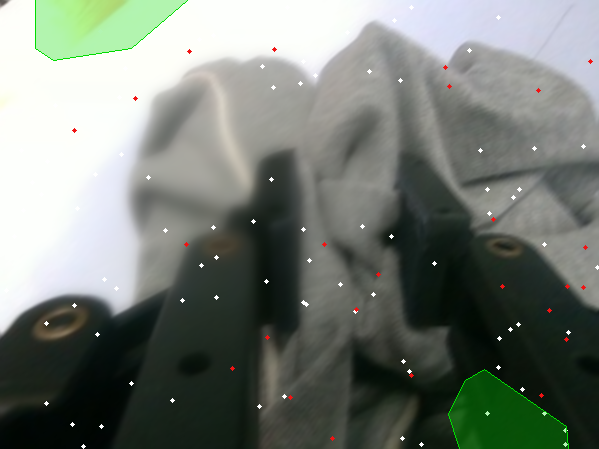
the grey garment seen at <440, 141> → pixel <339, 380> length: 7.0 cm
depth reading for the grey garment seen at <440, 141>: 11.3 cm
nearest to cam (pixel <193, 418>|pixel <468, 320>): Pixel <193, 418>
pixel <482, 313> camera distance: 7.1 cm
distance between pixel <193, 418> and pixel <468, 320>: 5.8 cm
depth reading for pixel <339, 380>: 8.8 cm
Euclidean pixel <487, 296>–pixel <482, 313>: 0.4 cm
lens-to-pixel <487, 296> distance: 6.9 cm
